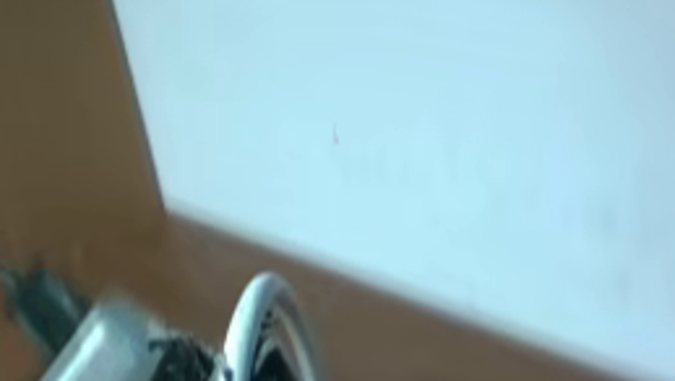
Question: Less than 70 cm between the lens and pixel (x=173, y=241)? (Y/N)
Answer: N

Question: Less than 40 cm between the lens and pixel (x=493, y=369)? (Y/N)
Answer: N

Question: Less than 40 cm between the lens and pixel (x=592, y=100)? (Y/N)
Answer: N

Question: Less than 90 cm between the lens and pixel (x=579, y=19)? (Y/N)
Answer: Y

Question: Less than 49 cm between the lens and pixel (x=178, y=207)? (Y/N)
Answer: N

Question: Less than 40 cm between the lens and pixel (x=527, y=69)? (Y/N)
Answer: N

